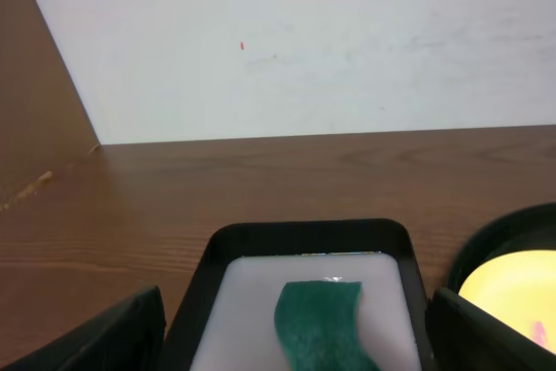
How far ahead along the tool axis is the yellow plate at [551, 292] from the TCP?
Looks like 13.6 centimetres.
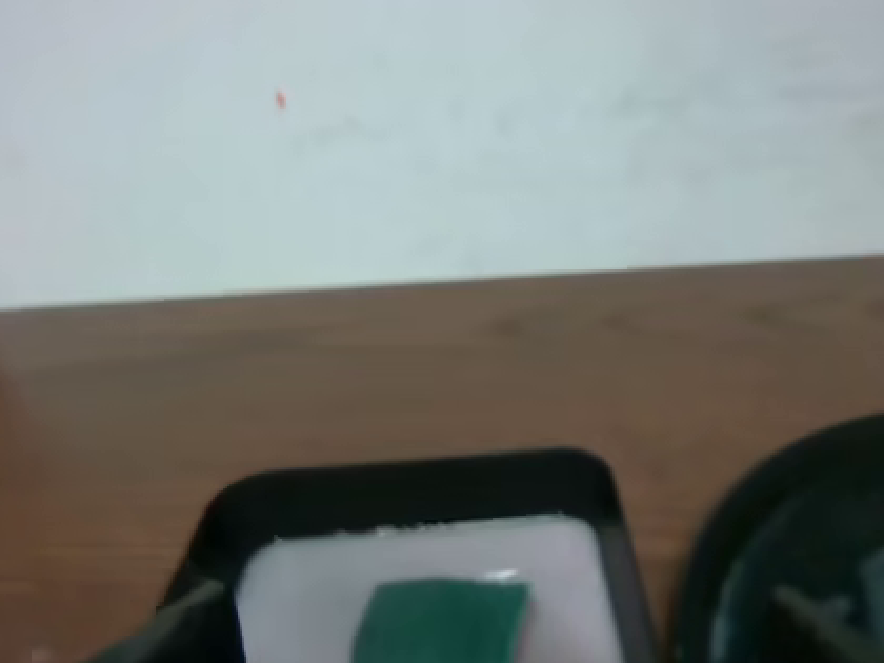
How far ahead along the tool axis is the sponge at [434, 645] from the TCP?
Looks like 11.2 centimetres.
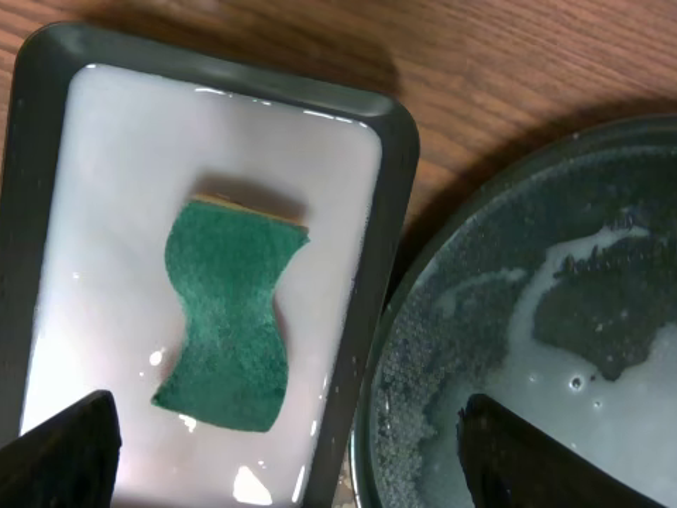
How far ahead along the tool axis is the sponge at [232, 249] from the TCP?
Looks like 13.5 centimetres.
